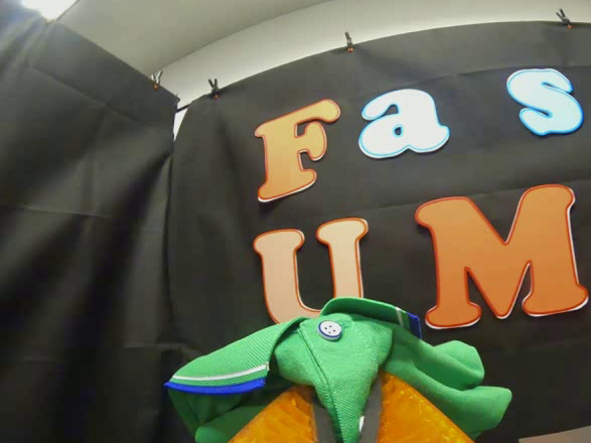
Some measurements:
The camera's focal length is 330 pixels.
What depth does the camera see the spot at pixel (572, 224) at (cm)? about 52.5 centimeters
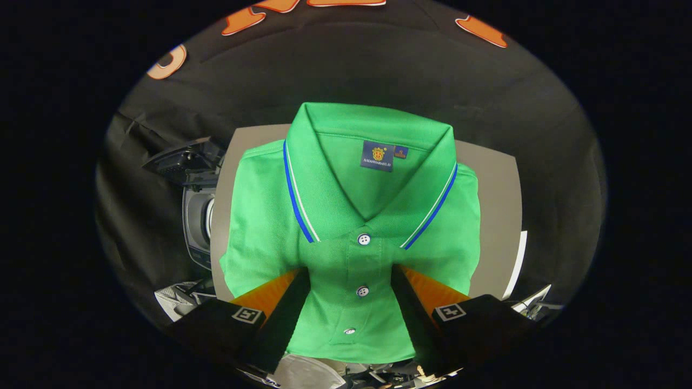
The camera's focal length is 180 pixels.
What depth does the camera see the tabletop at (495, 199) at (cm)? about 16.9 centimeters
